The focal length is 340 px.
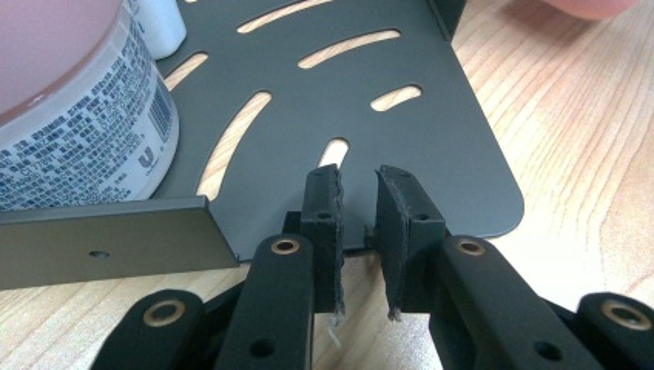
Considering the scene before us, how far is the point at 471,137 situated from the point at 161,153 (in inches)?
4.56

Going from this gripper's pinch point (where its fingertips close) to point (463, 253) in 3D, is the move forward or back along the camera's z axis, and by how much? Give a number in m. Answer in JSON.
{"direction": "back", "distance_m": 0.049}

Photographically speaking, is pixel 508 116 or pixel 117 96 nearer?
pixel 117 96

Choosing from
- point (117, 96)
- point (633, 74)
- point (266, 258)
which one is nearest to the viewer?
point (266, 258)

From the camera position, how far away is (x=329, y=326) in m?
0.10

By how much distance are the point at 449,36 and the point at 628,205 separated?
104 millimetres

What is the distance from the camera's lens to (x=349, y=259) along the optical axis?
4.23 inches

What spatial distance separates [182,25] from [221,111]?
0.178 ft

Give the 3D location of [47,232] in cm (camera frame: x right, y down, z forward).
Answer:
(-6.1, 1.0, 7.3)

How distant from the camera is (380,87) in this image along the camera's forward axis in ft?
0.49

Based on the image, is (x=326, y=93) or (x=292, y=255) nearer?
(x=292, y=255)

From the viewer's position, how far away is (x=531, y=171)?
5.03 inches

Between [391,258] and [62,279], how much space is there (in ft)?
0.31

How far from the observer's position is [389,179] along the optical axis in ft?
0.28

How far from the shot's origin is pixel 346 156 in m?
0.13

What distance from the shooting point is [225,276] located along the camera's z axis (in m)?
0.10

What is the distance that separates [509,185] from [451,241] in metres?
0.07

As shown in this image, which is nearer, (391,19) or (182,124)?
(182,124)

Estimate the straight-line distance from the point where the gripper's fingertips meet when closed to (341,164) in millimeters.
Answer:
20

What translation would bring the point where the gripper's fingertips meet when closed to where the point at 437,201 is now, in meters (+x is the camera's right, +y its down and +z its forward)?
(0.029, -0.001, 0.006)

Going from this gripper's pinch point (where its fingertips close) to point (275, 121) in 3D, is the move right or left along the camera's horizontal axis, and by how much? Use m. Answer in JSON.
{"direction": "left", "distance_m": 0.031}

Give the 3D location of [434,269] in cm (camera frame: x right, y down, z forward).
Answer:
(2.3, 1.8, 6.9)

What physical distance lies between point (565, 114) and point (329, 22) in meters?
0.12

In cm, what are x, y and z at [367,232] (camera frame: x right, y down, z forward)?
(1.4, 1.6, 11.1)

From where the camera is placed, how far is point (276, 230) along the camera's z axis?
4.34 inches

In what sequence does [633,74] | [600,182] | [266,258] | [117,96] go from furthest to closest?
[633,74], [600,182], [117,96], [266,258]

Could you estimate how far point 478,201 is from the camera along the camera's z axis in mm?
118
